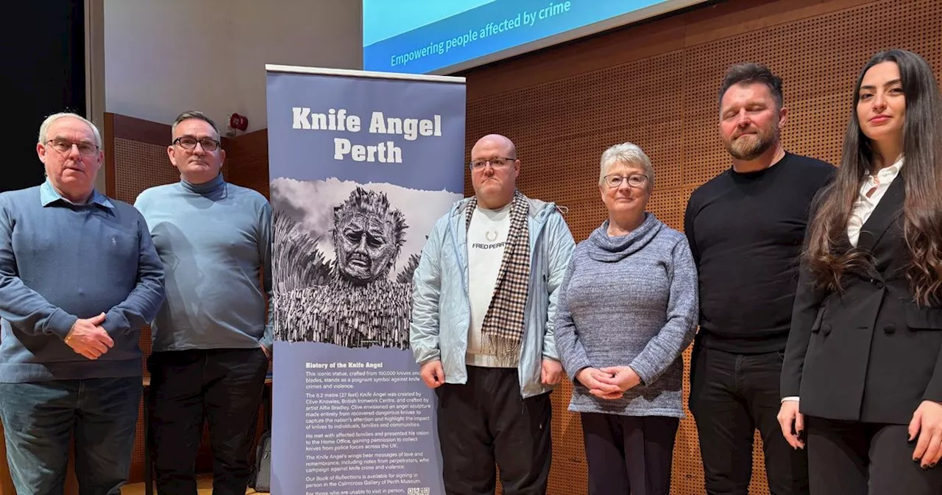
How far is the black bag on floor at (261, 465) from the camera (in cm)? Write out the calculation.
Edge pixels: (266, 431), (261, 492)
Real span ≈ 38.0 cm
Span in the image = √((266 - 261)² + (492 - 431)²) = 61 px
Focal length ≈ 650 px
Distance = focal length × real span / span in the image = 650 × 38.0 / 61 = 404.9 cm
